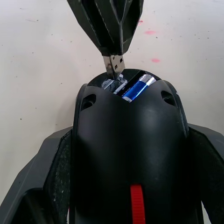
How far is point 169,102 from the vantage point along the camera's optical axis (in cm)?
9.9

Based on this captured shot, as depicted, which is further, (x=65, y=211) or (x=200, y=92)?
(x=200, y=92)

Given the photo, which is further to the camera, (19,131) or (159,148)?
(19,131)

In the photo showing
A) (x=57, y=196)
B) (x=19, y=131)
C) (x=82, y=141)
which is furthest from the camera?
(x=19, y=131)

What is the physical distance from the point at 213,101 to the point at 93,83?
0.254ft

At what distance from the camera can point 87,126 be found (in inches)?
3.42

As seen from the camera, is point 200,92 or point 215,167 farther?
point 200,92

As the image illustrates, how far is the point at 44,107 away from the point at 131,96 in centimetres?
6.1

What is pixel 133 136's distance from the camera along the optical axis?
0.265 feet

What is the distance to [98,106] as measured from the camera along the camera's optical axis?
9.2 centimetres

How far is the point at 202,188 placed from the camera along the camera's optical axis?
7.2 centimetres

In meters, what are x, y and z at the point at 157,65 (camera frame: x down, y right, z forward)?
(-0.035, 0.034, 0.137)

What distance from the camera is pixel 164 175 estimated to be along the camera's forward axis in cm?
7.3

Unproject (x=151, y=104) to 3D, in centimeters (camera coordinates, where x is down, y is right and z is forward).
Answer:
(-0.4, 1.9, 9.0)

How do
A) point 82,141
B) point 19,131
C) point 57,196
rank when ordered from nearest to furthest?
point 57,196 → point 82,141 → point 19,131

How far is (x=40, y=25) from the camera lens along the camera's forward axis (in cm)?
17.0

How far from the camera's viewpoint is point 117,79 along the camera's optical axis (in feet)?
0.333

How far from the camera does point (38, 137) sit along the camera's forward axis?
108 mm

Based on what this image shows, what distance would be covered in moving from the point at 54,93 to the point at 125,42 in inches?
2.65

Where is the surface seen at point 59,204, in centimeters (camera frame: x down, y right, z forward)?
(3.3, -1.8, 6.4)

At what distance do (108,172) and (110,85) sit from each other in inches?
1.84

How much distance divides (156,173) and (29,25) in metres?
0.174

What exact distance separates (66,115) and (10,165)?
0.041 metres
